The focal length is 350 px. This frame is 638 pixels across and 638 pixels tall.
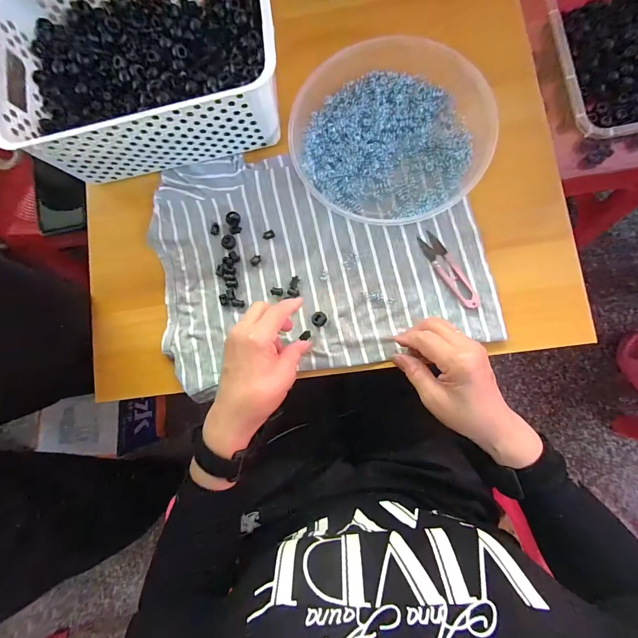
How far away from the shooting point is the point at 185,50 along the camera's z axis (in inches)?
16.78

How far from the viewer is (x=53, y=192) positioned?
2.526ft

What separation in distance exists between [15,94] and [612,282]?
1207 millimetres

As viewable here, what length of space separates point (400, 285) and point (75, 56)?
0.472m

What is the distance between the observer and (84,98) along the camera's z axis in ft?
1.395

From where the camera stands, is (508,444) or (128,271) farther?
(128,271)

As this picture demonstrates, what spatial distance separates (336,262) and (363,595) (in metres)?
0.317

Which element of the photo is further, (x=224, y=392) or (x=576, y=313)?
(x=576, y=313)

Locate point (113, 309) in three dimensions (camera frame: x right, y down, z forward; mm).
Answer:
(-270, -12, 459)

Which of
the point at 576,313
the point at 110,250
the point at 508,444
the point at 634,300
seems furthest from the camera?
the point at 634,300

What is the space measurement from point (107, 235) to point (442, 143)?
0.439 metres

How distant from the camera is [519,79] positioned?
42.1 centimetres

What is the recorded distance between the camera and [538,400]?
2.909 feet

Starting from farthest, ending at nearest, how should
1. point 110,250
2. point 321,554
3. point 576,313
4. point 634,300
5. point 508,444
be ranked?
1. point 634,300
2. point 110,250
3. point 576,313
4. point 508,444
5. point 321,554

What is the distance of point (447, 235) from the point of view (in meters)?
0.412

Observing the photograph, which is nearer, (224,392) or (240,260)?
(224,392)

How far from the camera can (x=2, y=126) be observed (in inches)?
14.63

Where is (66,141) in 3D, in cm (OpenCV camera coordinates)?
(-27.1, -19.0, 37.4)

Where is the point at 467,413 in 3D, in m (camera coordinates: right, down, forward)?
(0.133, 0.085, 0.312)

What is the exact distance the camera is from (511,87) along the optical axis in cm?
43.0

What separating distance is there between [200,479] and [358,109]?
17.57 inches

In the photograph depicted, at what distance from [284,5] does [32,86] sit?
0.333m

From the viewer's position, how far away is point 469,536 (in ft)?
0.931
